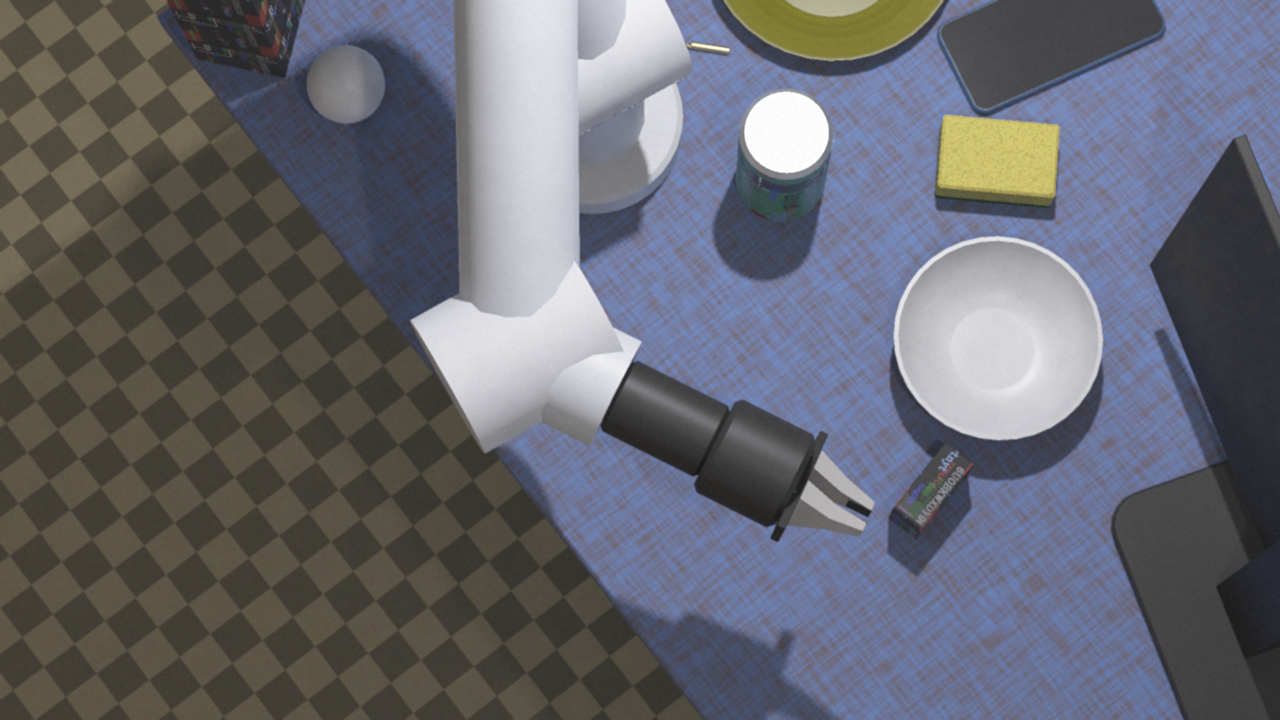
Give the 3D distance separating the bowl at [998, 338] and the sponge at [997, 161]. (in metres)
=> 0.13 m
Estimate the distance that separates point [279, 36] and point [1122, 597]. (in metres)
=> 0.73 m
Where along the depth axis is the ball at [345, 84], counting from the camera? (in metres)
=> 2.07 m
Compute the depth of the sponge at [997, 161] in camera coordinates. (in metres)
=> 2.07 m
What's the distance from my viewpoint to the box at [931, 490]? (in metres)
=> 2.01 m
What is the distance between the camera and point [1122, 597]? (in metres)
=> 2.04 m
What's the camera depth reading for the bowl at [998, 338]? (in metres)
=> 2.07 m
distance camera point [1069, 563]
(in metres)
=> 2.04 m
